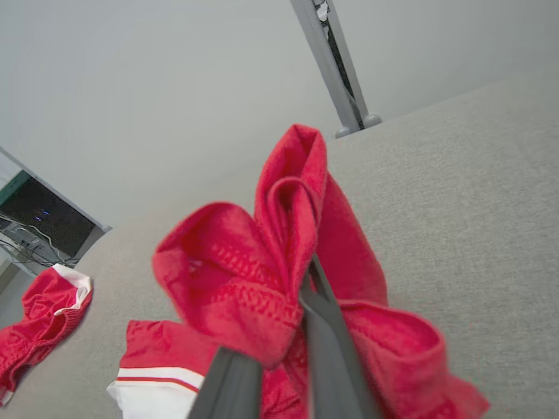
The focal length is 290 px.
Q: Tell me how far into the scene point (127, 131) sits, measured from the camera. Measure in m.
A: About 0.793 meters
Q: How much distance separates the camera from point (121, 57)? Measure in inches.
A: About 26.0 inches
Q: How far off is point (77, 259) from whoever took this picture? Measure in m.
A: About 1.668 meters
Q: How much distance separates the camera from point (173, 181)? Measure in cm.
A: About 89.7 centimeters
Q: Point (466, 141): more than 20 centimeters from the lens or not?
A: Yes
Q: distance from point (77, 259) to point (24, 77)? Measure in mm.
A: About 1261 millimeters
